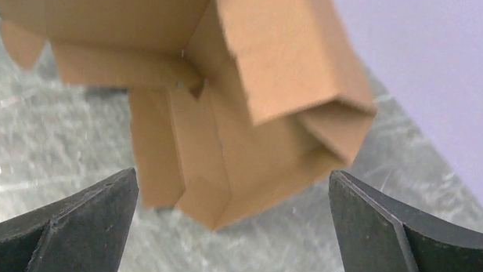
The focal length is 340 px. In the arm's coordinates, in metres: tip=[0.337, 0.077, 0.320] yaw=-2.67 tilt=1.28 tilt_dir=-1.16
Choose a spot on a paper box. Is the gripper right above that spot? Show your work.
Paper box: at (200, 27)
Going straight down, the gripper lands at: (195, 246)
Gap right in the image ≈ -0.017 m
Gap up in the image ≈ 0.281 m
Image right, in the arm's axes = (cos(yaw), sin(yaw)) = (cos(-2.67), sin(-2.67)) = (-0.891, -0.454)
Image up, in the arm's axes = (-sin(yaw), cos(yaw)) = (0.454, -0.891)
Move = gap right · image right + gap up · image up = -0.017 · (-0.891, -0.454) + 0.281 · (0.454, -0.891) = (0.143, -0.243) m
Target = tip + move = (0.337, 0.077) + (0.143, -0.243) = (0.480, -0.166) m
Length of the move = √(0.143² + (-0.243)²) = 0.282 m
Lined up (within 0.02 m)? 0.282 ≥ 0.02, so no
